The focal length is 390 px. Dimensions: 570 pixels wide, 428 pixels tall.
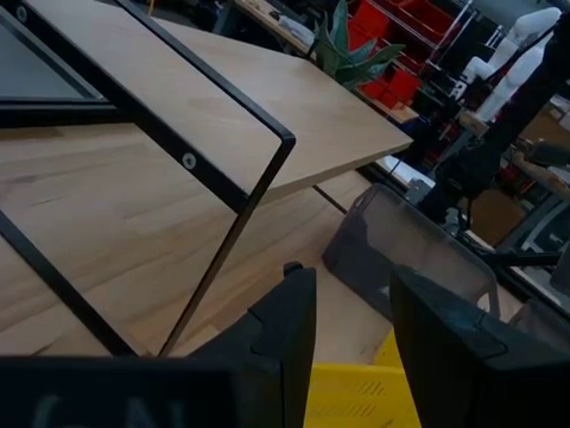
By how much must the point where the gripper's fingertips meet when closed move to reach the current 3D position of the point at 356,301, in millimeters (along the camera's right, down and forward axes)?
(59, 77, 313)

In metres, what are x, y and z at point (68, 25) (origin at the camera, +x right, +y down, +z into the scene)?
(-0.117, -0.102, 0.220)

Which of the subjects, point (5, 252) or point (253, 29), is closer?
point (5, 252)

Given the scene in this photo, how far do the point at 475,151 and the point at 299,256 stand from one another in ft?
1.366

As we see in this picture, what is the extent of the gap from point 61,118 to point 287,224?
0.261 meters

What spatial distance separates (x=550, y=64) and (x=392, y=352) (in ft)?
1.786

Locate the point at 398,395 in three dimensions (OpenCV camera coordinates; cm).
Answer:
(8.3, 13.3, 27.3)

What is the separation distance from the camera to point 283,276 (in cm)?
39.3

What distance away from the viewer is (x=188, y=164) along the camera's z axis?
189 millimetres

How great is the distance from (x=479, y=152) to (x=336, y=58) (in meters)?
0.297

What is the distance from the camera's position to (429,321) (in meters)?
0.074

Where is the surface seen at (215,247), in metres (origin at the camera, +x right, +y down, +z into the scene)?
(-0.065, 0.032, 0.371)

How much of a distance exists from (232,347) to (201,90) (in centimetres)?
20.8

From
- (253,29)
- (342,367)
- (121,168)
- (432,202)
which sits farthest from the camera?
(253,29)

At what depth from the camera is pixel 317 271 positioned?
0.430 metres

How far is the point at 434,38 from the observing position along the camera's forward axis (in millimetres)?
3428

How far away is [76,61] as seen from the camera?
211 millimetres

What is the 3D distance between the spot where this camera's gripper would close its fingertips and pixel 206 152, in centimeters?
11.1

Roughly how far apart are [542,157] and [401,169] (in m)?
0.524

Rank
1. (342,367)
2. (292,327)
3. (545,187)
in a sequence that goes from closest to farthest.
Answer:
1. (292,327)
2. (342,367)
3. (545,187)

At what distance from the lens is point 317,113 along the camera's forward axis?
36.3cm

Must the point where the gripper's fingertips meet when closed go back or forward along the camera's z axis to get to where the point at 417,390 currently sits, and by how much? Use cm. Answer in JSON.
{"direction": "back", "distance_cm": 2.6}

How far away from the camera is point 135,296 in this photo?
11.33 inches

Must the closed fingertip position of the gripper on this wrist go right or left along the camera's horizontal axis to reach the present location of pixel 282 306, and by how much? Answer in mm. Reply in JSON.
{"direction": "left", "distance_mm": 21}

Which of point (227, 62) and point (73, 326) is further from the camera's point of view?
point (227, 62)

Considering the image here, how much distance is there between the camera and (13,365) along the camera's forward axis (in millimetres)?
37

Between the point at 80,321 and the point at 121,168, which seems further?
the point at 121,168
